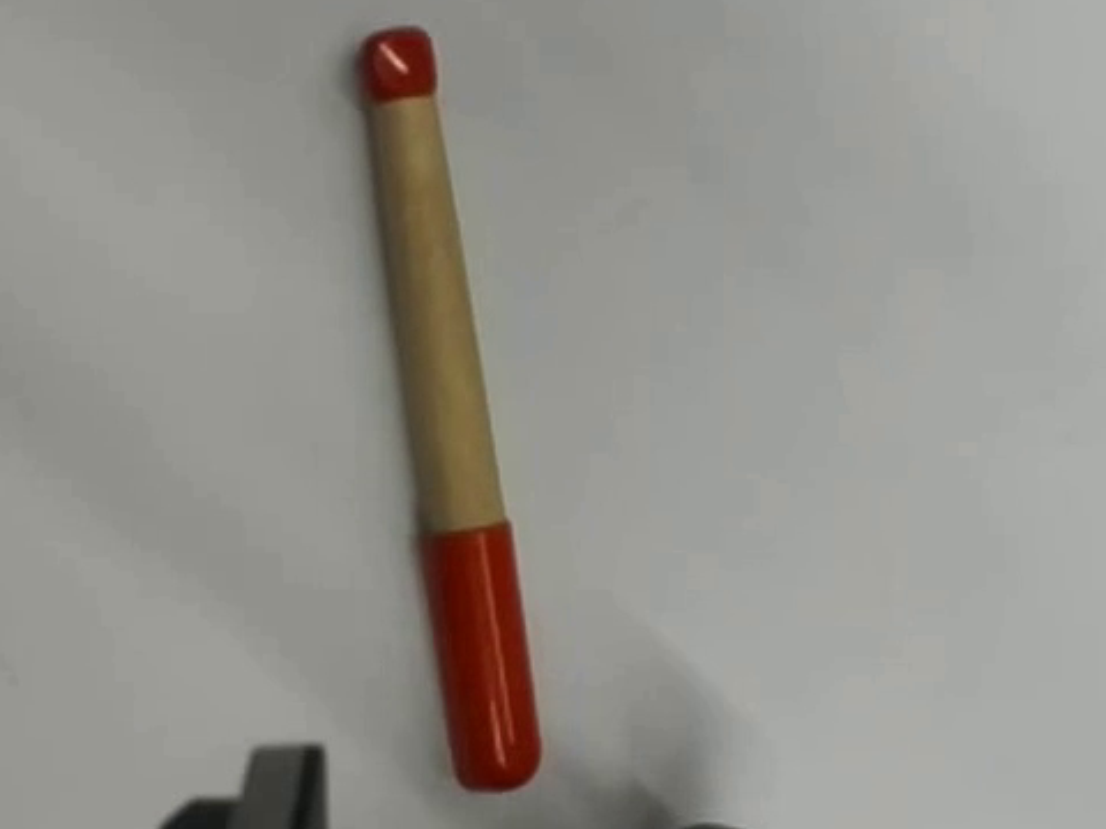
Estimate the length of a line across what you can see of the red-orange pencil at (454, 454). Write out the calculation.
True size ≈ 14.0 cm
Edge pixels: (396, 28), (500, 787)
Size in the image = √((500 - 396)² + (787 - 28)²) = 766 px
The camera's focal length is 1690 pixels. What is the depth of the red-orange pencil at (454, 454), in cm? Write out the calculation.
Distance = focal length · true size / size in the image = 1690 · 14.0 / 766 = 30.9 cm
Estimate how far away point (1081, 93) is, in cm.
31.5
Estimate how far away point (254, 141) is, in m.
0.314
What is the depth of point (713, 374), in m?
0.324
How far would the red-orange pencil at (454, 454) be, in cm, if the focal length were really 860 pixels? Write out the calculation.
Distance = focal length · true size / size in the image = 860 · 14.0 / 766 = 15.7 cm
